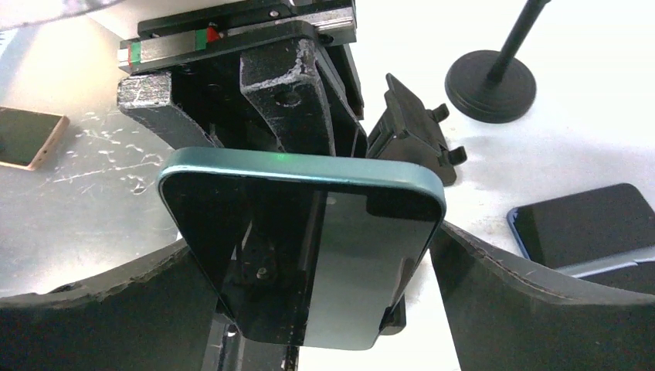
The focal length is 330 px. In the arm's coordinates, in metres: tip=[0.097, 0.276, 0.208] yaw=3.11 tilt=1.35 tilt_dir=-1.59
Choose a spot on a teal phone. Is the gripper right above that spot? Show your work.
Teal phone: pixel (307, 227)
Going straight down, the gripper lands at: (337, 296)
Offset right in the picture ≈ -0.003 m
Offset up in the picture ≈ -0.020 m (as if seen from straight overhead; perspective puts the point's pixel above the landing spot)
Picture right, in the arm's axes = (cos(yaw), sin(yaw)) = (cos(3.11), sin(3.11)) = (-1.000, 0.032)
Picture up, in the arm's axes = (-sin(yaw), cos(yaw)) = (-0.032, -1.000)
Move = offset right · picture right + offset up · picture up = -0.003 · (-1.000, 0.032) + (-0.020) · (-0.032, -1.000) = (0.004, 0.020) m
Target = tip + move = (0.097, 0.276) + (0.004, 0.020) = (0.101, 0.296) m
Length of the move = √(0.004² + 0.020²) = 0.02040 m
Lined up (within 0.02 m)? 0.02040 ≥ 0.02, so no
